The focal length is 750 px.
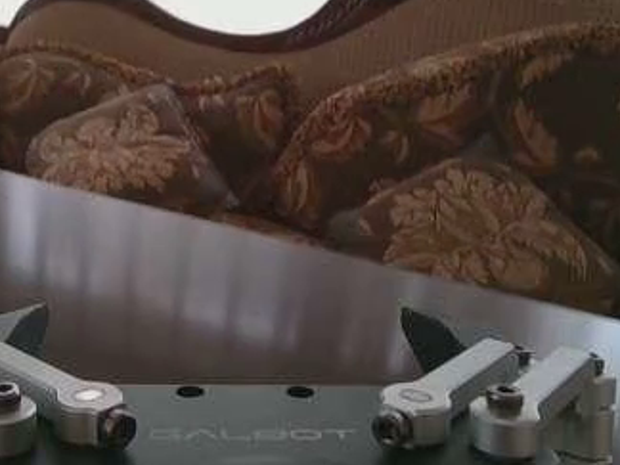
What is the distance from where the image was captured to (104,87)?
1.478 metres

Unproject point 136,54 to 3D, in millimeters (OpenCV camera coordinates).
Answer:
(-378, -391, 1588)

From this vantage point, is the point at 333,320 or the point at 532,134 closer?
the point at 333,320

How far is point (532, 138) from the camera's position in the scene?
4.258 feet

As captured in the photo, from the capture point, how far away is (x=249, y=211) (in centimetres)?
141.6

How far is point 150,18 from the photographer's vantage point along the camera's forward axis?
1642mm

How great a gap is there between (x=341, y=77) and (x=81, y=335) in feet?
4.026

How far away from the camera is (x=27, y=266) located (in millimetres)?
386

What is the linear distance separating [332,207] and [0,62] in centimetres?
78.1

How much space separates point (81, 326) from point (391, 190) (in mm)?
970

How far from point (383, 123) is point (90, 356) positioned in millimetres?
1077

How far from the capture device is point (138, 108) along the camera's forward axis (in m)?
1.395

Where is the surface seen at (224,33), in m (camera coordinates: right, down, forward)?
(-0.187, -0.443, 1.626)

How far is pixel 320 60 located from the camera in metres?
1.557

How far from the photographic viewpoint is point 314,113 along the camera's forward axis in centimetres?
140.4

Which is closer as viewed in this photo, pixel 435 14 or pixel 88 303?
pixel 88 303

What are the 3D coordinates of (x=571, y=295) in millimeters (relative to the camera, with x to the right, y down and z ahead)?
(369, 86, 1159)

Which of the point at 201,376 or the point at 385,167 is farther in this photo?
the point at 385,167

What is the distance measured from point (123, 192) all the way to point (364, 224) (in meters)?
0.404

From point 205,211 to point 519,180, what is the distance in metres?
0.516

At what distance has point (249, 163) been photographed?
1448 millimetres
